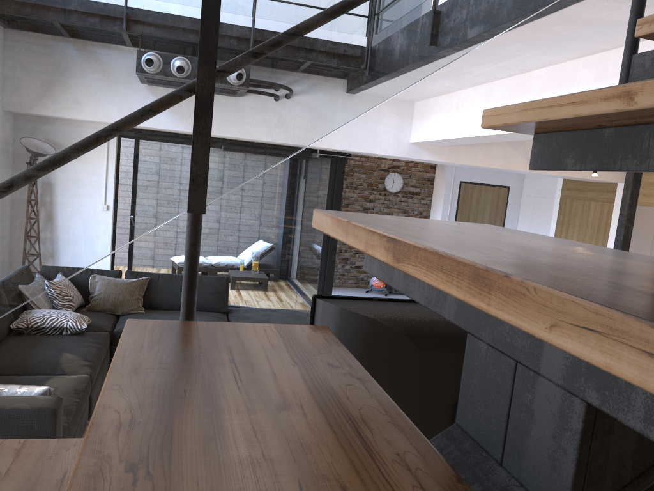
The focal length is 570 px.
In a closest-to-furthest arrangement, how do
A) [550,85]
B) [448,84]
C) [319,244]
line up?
[550,85], [448,84], [319,244]

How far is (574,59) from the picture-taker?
3.77m

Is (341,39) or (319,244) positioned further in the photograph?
(319,244)

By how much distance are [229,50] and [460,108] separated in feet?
15.6

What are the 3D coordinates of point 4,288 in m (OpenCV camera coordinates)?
(-0.48, 0.05, 0.84)

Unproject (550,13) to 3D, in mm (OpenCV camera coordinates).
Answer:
(1138, -1225, 2887)

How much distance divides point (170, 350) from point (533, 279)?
1.65 ft

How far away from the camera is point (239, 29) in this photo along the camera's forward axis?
2.84 ft

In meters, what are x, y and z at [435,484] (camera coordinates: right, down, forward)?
(0.09, 0.18, 0.45)

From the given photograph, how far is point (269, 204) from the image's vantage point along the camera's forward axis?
693 centimetres

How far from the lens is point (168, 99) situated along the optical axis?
86 cm

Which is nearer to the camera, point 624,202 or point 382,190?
point 624,202

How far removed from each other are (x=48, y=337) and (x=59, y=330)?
99 millimetres

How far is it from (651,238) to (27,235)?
291 inches

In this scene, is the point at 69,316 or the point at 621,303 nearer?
the point at 621,303

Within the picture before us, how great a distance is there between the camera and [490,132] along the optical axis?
15.6ft

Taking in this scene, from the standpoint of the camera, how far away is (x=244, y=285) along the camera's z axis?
7074mm

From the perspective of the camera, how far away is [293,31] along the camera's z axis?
89 centimetres

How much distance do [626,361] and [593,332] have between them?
0.08ft

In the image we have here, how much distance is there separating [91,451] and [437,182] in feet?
33.5

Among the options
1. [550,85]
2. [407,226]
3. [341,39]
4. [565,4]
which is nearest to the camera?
[407,226]

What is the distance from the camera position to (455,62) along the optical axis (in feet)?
13.8

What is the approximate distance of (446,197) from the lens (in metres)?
10.0
